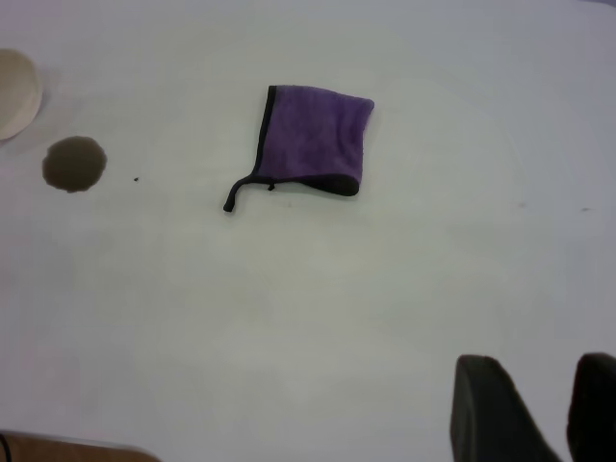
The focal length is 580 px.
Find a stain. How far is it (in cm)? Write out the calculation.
Position in the image: (74, 163)
Endpoints: (42, 164), (106, 164)
Apparent size = 106 − 42 = 64 px
True size ≈ 6.0 cm
Depth = focal length × true size / apparent size = 580 × 6.0 / 64 = 54.4 cm
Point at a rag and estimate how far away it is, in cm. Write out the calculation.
Position in the image: (314, 143)
Endpoints: (257, 147), (362, 165)
Apparent size = √((362 − 257)² + (165 − 147)²) = 107 px
True size ≈ 10.6 cm
Depth = focal length × true size / apparent size = 580 × 10.6 / 107 = 57.5 cm
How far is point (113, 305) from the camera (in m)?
0.504
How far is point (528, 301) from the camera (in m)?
0.514
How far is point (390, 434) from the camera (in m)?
0.458
